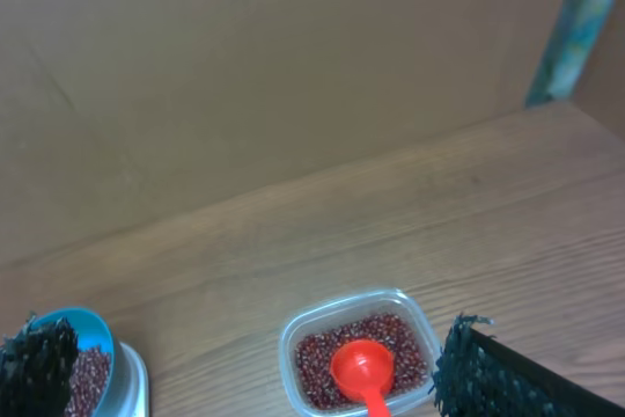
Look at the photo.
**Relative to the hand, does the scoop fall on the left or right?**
Right.

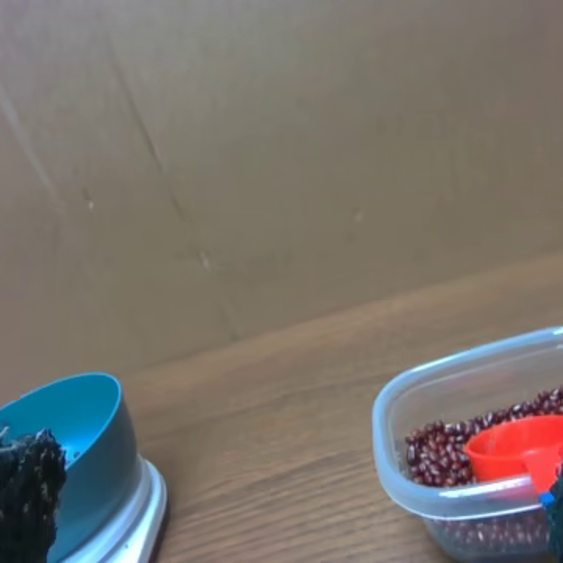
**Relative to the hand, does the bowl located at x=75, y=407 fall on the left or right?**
Left.

